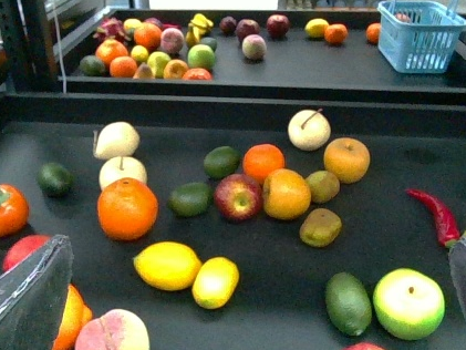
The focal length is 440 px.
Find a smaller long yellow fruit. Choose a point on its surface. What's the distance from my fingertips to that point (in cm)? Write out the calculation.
Where the fingertips would meet: pixel (256, 253), depth ≈ 10.0 cm
Smaller long yellow fruit: pixel (216, 282), depth ≈ 59.1 cm
Forward = object depth - fingertip depth = 59.1 - 10.0 = 49.1 cm
Right of the fingertips ≈ -1.5 cm
Down from the fingertips ≈ 15.1 cm
Straight-line distance = sqrt(forward^2 + right^2 + down^2) = sqrt(49.1^2 + (-1.5)^2 + 15.1^2) = 51.4 cm
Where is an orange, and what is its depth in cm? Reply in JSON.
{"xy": [127, 208], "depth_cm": 68.8}
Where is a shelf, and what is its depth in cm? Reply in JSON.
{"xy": [277, 331], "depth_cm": 57.5}
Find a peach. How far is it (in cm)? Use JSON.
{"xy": [112, 346], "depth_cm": 49.3}
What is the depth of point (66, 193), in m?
0.82
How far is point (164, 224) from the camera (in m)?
0.76
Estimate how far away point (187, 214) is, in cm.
76.4
